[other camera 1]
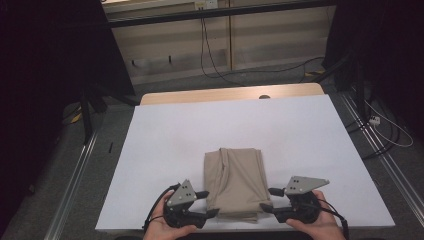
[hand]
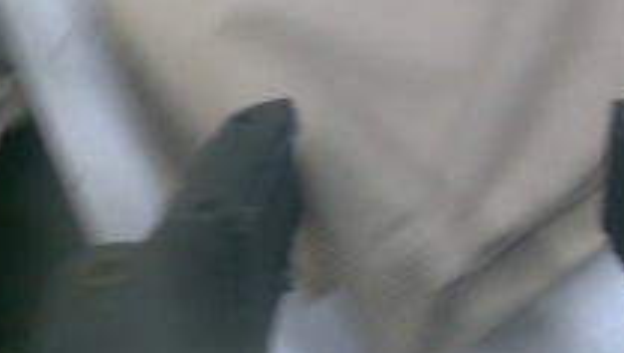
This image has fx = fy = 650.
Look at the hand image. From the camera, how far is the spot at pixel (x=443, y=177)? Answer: Somewhere near 0.144m.
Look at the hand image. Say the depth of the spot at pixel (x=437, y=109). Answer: Close to 0.157m.
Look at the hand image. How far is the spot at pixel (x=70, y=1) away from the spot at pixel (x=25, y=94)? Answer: The distance is about 0.185m.
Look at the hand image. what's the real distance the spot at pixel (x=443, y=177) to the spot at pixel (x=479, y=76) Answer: roughly 0.032m
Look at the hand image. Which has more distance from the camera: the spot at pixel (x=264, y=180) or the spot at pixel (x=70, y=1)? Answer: It's the spot at pixel (x=70, y=1).
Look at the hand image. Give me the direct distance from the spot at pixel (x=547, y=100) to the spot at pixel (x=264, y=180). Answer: It's about 0.092m.
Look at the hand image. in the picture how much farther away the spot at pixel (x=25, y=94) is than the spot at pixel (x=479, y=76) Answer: 0.237m, approximately.
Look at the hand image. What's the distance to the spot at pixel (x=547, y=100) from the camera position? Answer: The spot at pixel (x=547, y=100) sits about 0.149m away.
